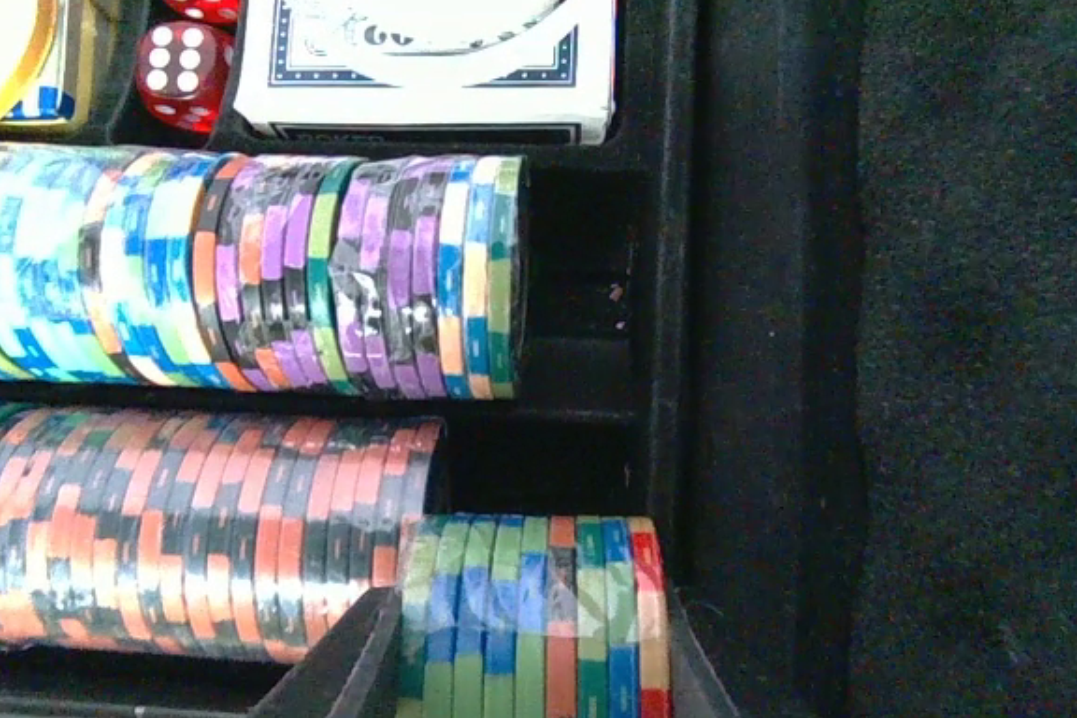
> Do you know how wide the red die at (187, 57) is? A rough figure will do. Reply in plain English.
Approximately 17 millimeters.
> What's the camera depth reading for the red die at (187, 57)? A rough figure will do. Reply in plain English.
Roughly 135 millimeters.
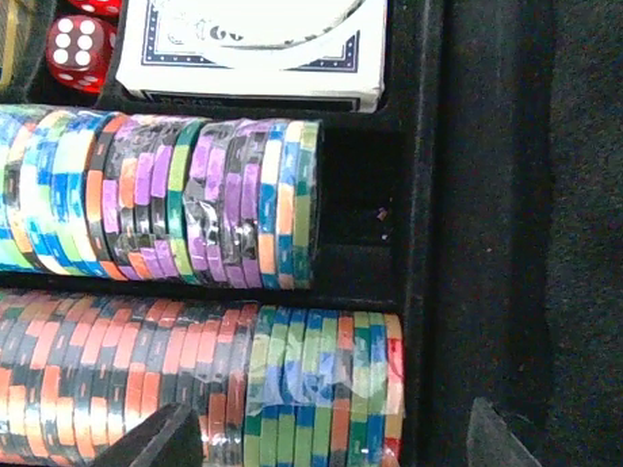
> What's the camera depth reading for the red die at (79, 49)? A rough figure will do. Reply in plain English.
Roughly 137 millimeters.
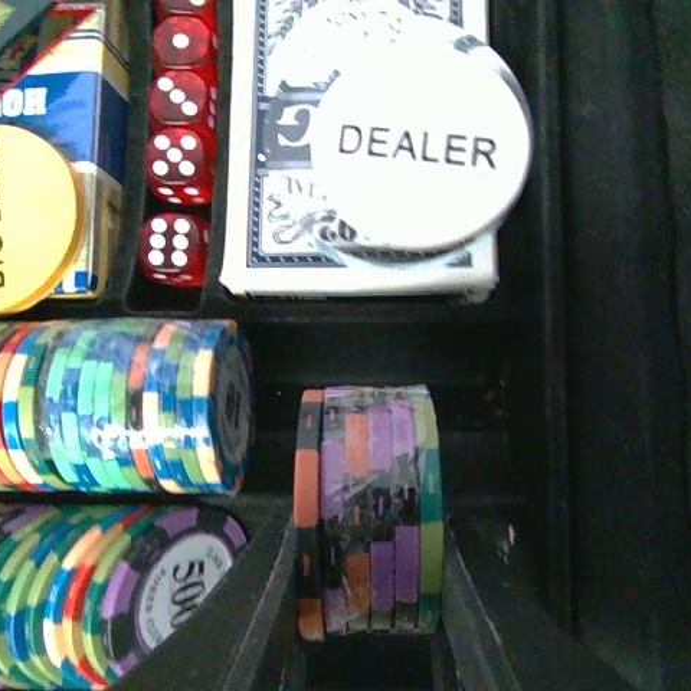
> What's the camera depth reading for the white DEALER button? A rough figure will do. Reply in plain English.
Roughly 122 millimeters.
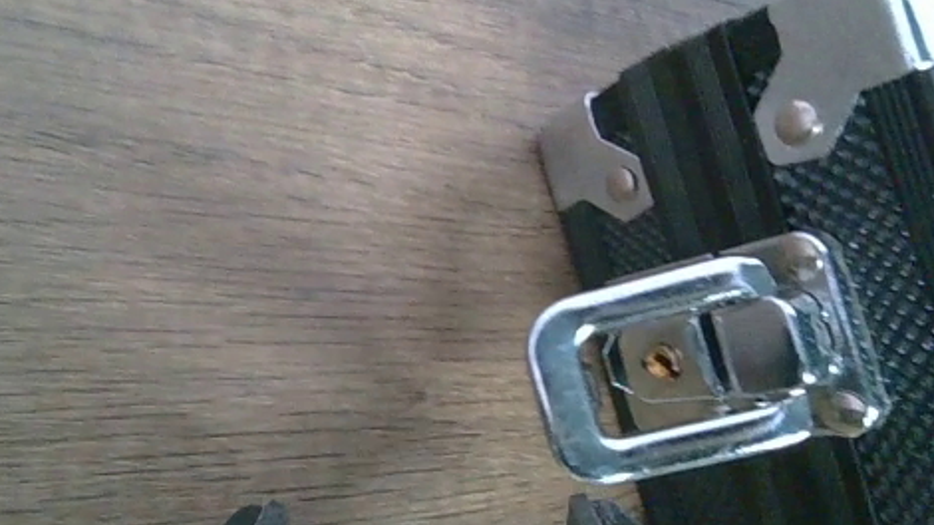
> What's the camera depth reading for the silver latch at (738, 352)? A rough figure will do. Reply in plain English.
Roughly 103 millimeters.
